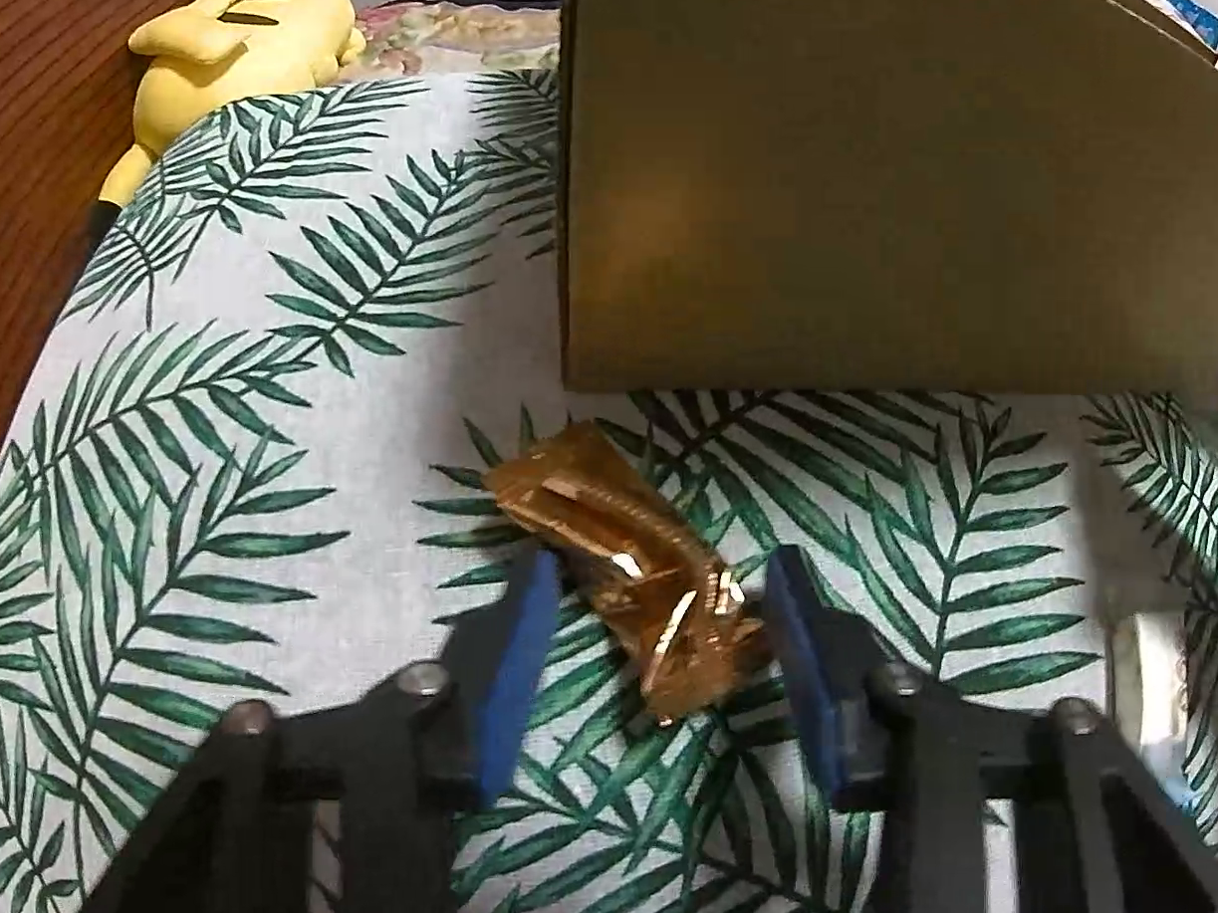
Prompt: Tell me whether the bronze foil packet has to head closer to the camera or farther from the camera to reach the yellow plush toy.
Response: Farther.

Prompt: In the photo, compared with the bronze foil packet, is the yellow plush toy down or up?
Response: Up.

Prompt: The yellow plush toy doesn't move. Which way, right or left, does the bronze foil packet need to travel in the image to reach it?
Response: Left.

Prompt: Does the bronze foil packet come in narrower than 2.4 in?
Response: Yep.

